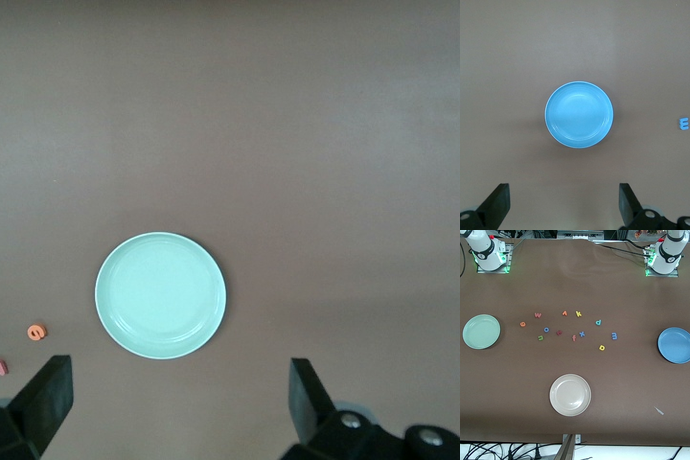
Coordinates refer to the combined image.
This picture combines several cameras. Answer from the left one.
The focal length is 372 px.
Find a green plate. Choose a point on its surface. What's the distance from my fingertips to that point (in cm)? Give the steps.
Where the fingertips would meet: pixel (184, 366), depth ≈ 16.4 cm
Green plate: pixel (161, 296), depth ≈ 58.1 cm
Forward = object depth - fingertip depth = 58.1 - 16.4 = 41.7 cm
Right of the fingertips ≈ -6.3 cm
Down from the fingertips ≈ 4.2 cm
Total distance = √(forward² + right² + down²) = √(41.7² + (-6.3)² + 4.2²) = 42.4 cm
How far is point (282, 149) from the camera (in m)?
0.55
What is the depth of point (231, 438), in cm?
61.2
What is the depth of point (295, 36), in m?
0.53
